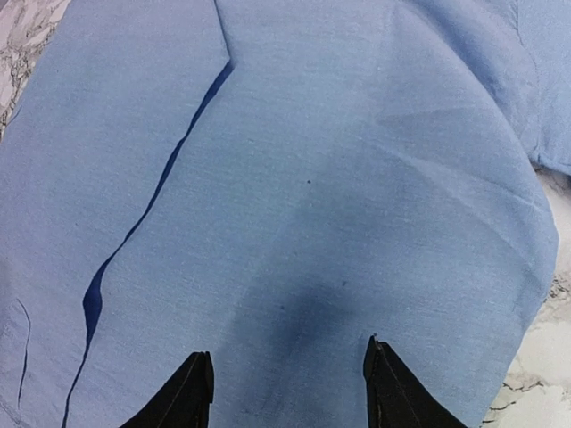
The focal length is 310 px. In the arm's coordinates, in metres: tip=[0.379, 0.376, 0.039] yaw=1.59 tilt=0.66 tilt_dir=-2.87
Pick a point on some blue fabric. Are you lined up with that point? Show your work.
Blue fabric: at (351, 195)
Where the gripper would land if lowered vertically: (292, 348)
Offset right in the image ≈ 0.026 m
Offset up in the image ≈ 0.063 m
Image right, in the arm's axes = (cos(yaw), sin(yaw)) = (cos(1.59), sin(1.59)) = (-0.019, 1.000)
Image up, in the arm's axes = (-sin(yaw), cos(yaw)) = (-1.000, -0.019)
Move = offset right · image right + offset up · image up = 0.026 · (-0.019, 1.000) + 0.063 · (-1.000, -0.019) = (-0.063, 0.025) m
New position = tip + move = (0.379, 0.376) + (-0.063, 0.025) = (0.316, 0.401) m
Length of the move = √((-0.063)² + 0.025²) = 0.068 m
Lined up (within 0.02 m)? 0.068 ≥ 0.02, so no
